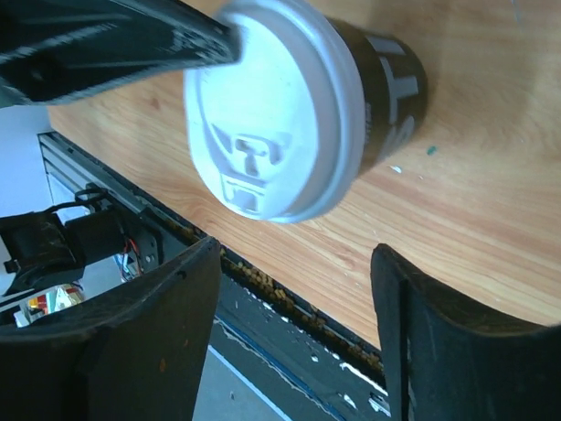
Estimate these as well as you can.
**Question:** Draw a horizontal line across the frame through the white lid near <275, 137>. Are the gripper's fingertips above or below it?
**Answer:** below

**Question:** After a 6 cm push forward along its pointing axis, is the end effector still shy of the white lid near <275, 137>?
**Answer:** no

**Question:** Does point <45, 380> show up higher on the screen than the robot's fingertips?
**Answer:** no

